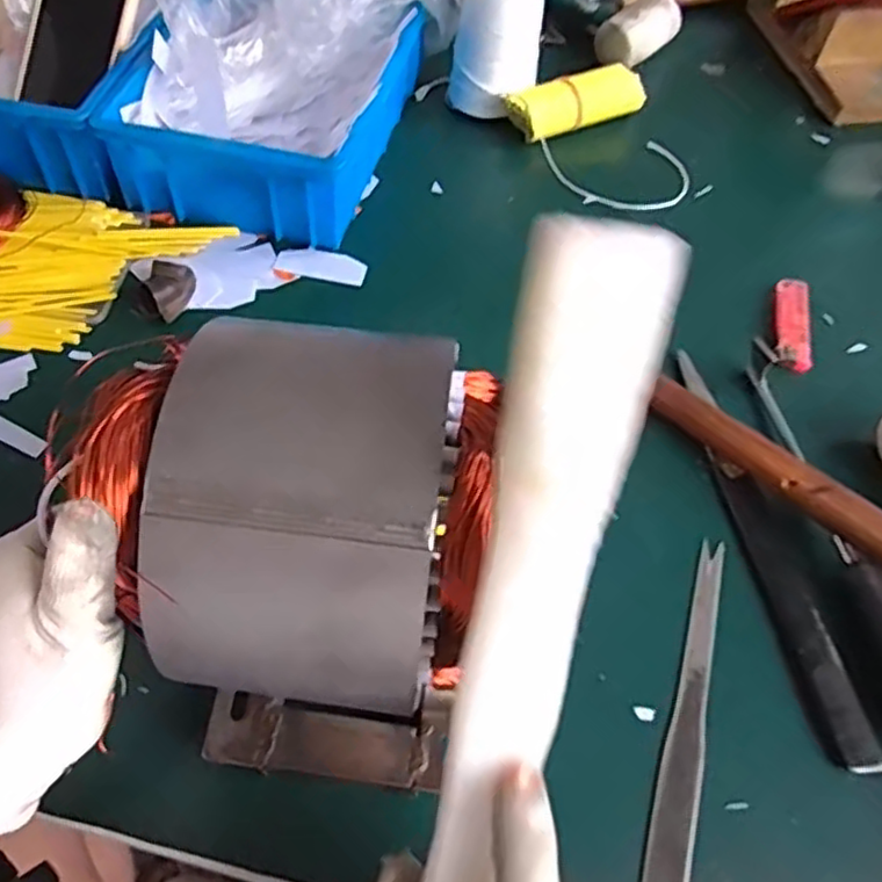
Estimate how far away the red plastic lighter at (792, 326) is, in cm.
53.0
